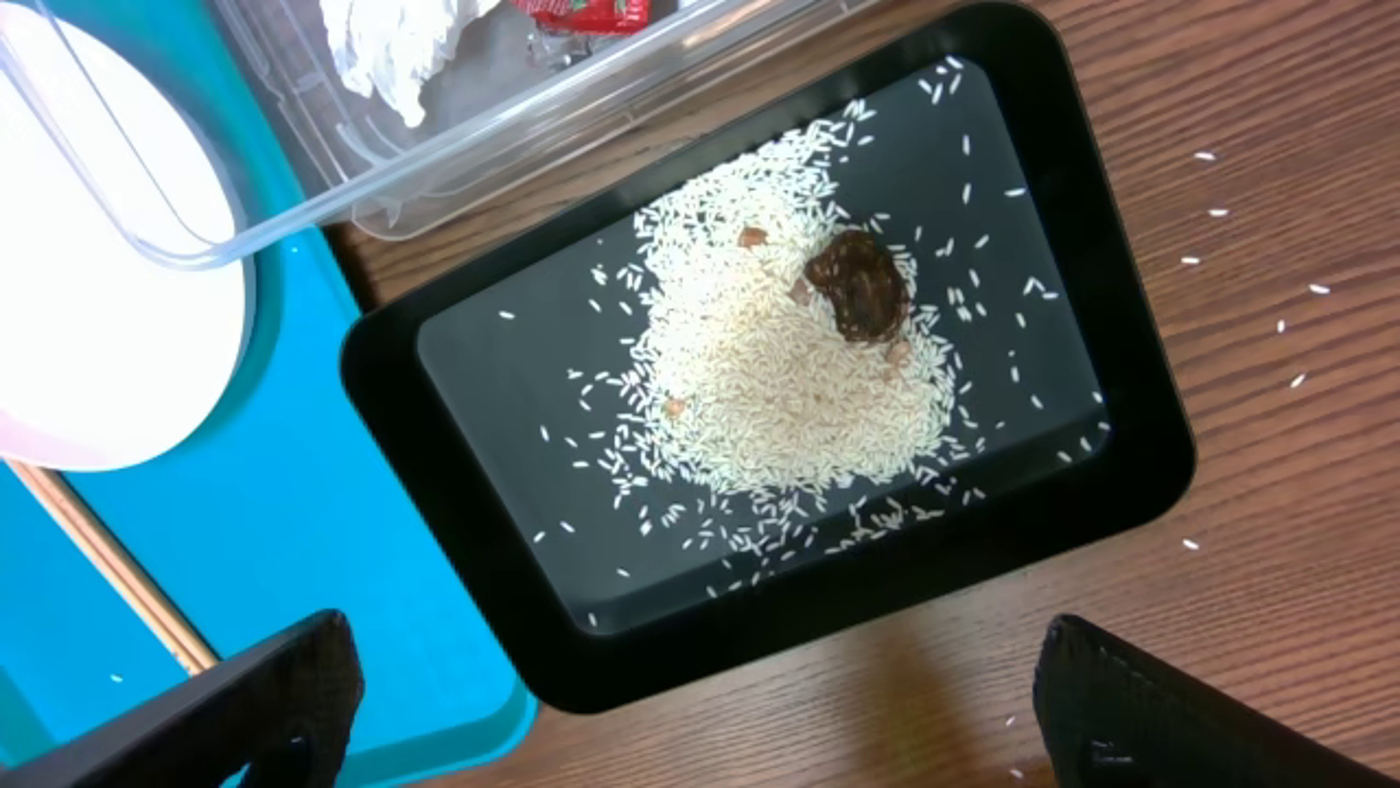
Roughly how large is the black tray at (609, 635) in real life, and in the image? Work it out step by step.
Physical span ≈ 27.3 cm
Edges: (456, 565), (1120, 230)
Apparent span = √((1120 − 456)² + (565 − 230)²) = 744 px
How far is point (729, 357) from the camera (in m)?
0.28
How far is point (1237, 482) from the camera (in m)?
0.28
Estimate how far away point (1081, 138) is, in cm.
22.6
